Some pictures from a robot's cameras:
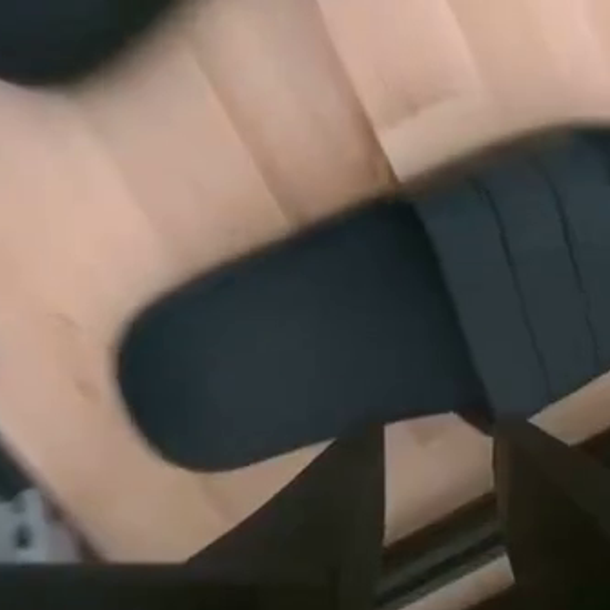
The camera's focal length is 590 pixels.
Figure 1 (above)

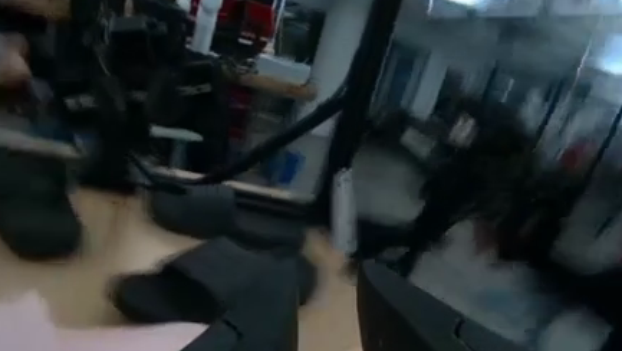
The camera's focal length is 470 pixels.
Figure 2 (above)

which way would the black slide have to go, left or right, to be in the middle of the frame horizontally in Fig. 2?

right

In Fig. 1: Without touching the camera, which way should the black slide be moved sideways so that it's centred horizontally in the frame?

left

